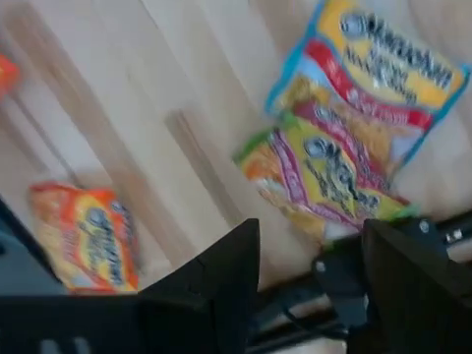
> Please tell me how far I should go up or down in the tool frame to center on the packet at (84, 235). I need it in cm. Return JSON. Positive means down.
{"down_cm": 11.1}
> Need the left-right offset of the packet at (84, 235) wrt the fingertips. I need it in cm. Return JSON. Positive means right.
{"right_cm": -21.6}
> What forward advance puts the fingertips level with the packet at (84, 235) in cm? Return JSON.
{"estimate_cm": 18.7}
